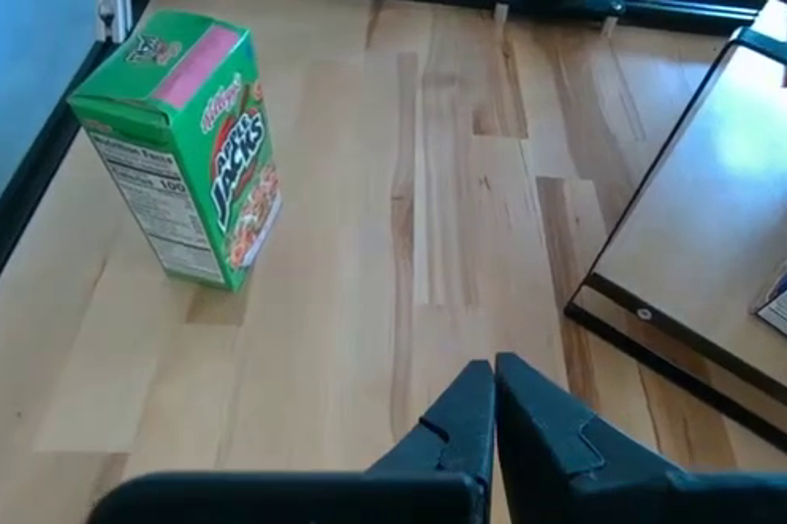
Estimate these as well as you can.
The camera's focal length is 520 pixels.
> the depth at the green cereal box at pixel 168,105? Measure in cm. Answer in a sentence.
Looking through the camera, the green cereal box at pixel 168,105 is about 19.7 centimetres away.
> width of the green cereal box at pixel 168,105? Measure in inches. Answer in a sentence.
In reality, the green cereal box at pixel 168,105 is 3.1 inches wide.
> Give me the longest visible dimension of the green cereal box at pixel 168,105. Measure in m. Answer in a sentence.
Tip to tip, the green cereal box at pixel 168,105 measures about 0.123 metres.
